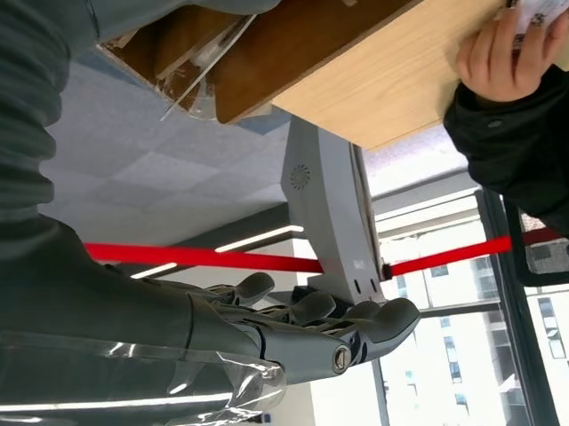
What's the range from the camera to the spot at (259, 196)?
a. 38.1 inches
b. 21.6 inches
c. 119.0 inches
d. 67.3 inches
c
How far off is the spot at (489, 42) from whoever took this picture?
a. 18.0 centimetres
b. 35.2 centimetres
b
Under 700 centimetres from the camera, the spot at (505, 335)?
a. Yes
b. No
a
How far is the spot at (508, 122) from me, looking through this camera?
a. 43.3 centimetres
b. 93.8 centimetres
a
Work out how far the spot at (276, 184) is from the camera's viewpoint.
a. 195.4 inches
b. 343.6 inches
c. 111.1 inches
c
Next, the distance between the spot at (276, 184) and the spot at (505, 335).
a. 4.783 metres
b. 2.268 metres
b
